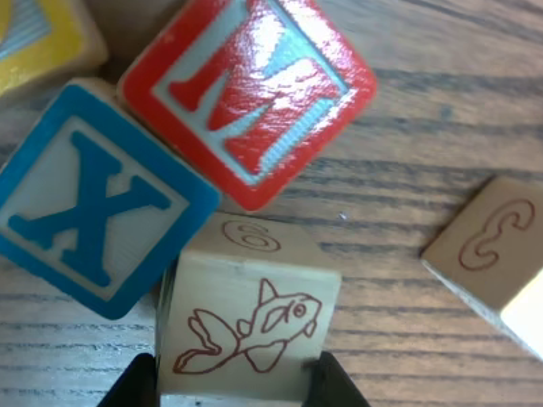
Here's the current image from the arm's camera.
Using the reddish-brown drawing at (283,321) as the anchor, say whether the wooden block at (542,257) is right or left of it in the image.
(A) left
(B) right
B

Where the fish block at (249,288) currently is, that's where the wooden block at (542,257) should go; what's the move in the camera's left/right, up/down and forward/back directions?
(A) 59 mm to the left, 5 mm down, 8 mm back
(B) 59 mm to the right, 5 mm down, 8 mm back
A

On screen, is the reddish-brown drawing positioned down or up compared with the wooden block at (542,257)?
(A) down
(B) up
A

